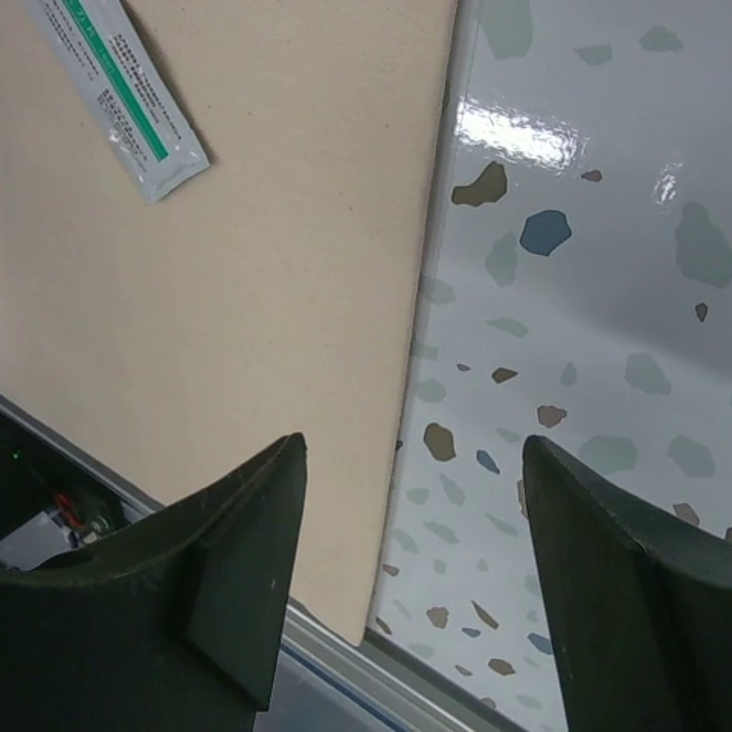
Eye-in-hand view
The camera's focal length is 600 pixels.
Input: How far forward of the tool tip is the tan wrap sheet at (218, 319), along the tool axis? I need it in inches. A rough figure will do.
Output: 4 in
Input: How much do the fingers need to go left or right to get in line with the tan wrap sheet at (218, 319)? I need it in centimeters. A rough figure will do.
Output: 9 cm left
